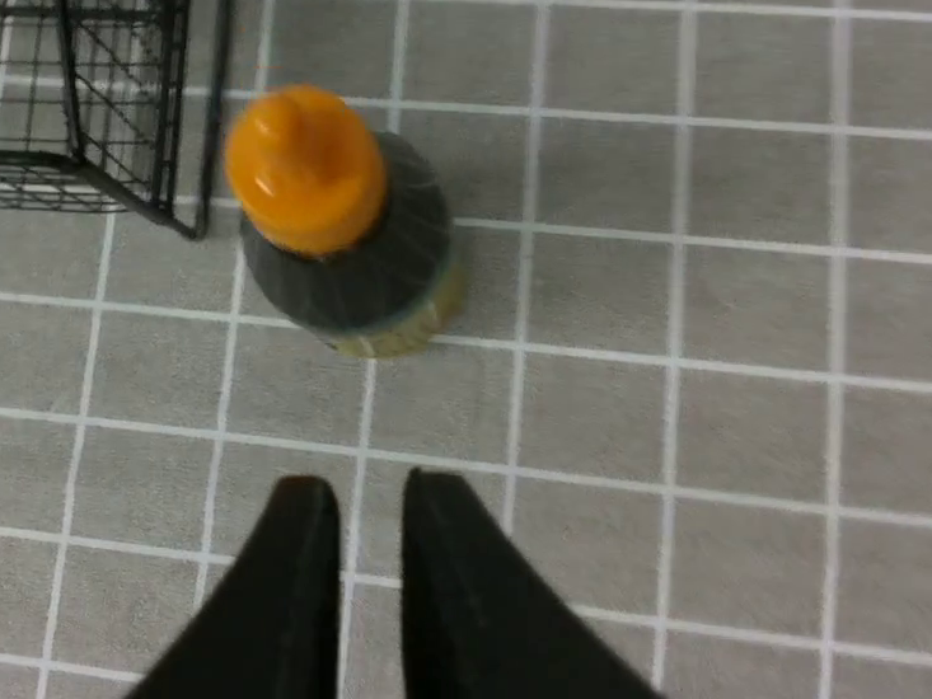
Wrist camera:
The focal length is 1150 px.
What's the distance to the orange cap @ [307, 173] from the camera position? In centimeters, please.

22.5 centimeters

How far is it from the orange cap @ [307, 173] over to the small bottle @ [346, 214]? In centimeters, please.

1.4 centimeters

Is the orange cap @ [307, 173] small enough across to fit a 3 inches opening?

yes

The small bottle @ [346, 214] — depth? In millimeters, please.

233 millimeters

